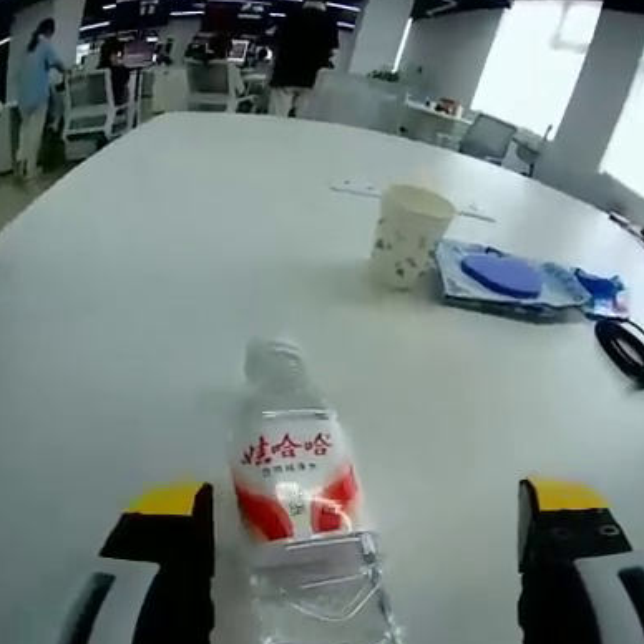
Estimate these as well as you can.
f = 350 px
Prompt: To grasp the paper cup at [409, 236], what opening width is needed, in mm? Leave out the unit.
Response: 52

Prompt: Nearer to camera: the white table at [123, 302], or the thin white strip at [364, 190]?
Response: white table

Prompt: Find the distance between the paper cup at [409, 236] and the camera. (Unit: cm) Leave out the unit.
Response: 28.0

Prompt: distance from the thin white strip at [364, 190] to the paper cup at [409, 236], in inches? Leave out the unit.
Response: 10.4

